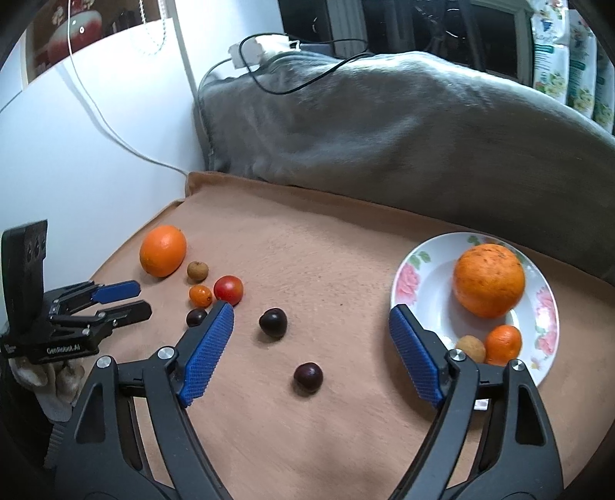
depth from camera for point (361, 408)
14.5 centimeters
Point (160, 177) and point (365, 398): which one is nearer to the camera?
Point (365, 398)
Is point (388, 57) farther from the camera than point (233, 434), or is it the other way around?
Point (388, 57)
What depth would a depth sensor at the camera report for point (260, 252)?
28.6 centimeters
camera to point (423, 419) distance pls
12.6 centimeters
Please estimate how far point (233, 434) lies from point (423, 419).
14.9 centimeters
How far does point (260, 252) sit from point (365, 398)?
20.2 centimeters
